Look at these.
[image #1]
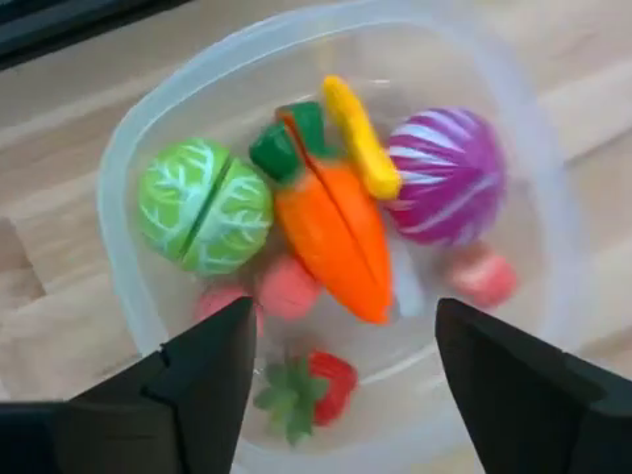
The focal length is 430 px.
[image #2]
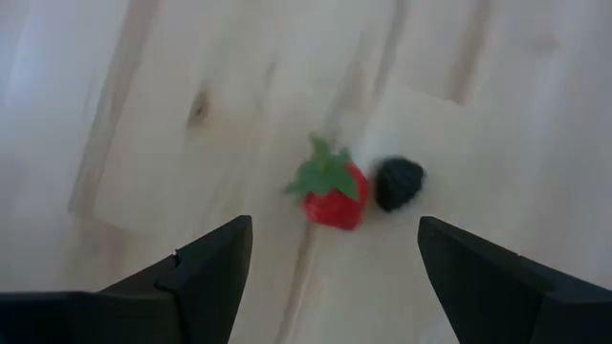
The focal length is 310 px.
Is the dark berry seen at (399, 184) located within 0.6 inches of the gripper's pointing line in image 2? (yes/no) No
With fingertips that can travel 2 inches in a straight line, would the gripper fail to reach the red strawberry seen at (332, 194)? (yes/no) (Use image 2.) No
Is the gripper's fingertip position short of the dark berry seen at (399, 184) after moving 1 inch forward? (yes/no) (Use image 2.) Yes
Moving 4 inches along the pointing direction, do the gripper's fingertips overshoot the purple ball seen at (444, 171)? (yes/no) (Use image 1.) Yes
